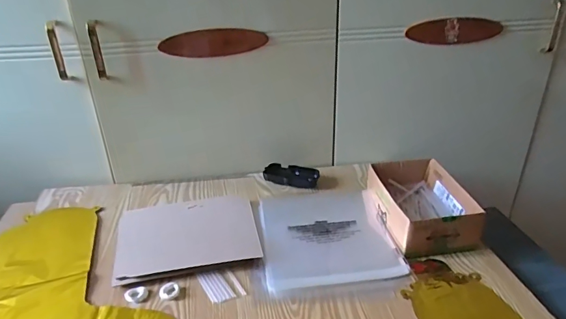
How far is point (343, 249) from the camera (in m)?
0.661
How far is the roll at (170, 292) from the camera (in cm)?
57.2
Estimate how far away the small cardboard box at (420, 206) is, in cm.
67.9
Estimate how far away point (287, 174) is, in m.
0.809
